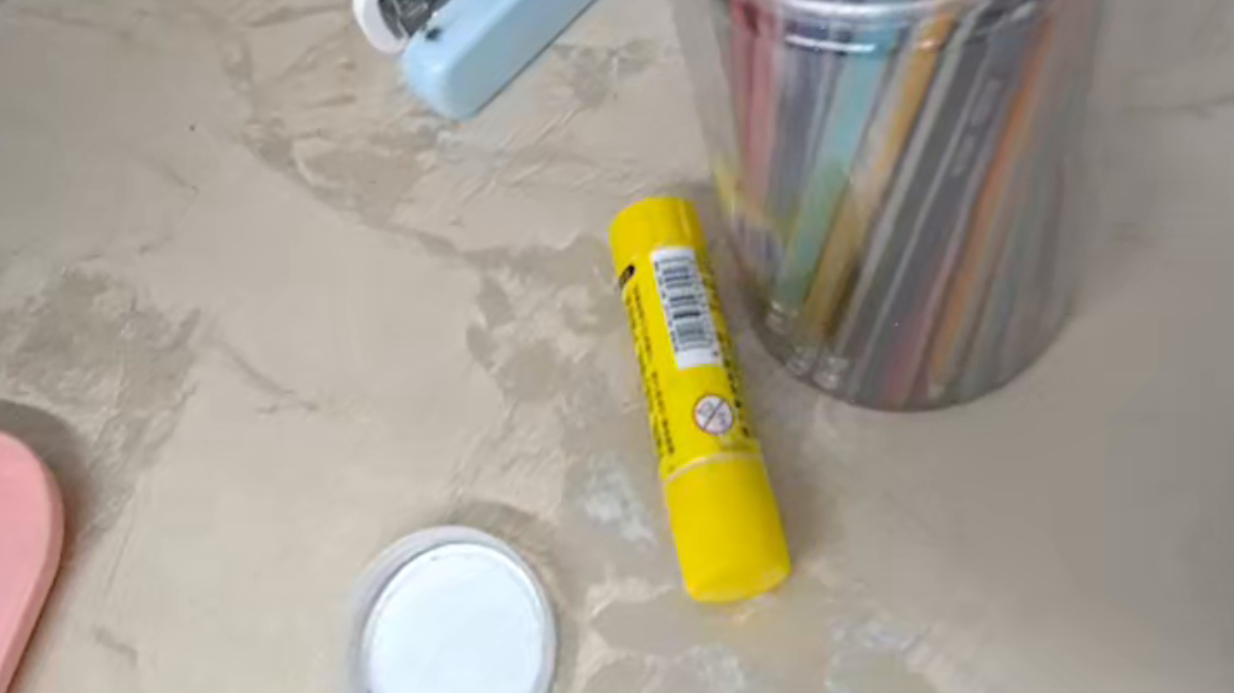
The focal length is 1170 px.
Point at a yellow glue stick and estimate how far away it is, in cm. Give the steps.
Position in the image: (706, 442)
Edges: (644, 202), (743, 598)
Size in the image = √((743 - 644)² + (598 - 202)²) = 408 px
Actual size ≈ 9.9 cm
Depth = focal length · actual size / size in the image = 1170 · 9.9 / 408 = 28.4 cm
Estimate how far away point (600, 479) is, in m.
0.31
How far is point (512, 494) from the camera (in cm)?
31.5
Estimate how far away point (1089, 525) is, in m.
0.27
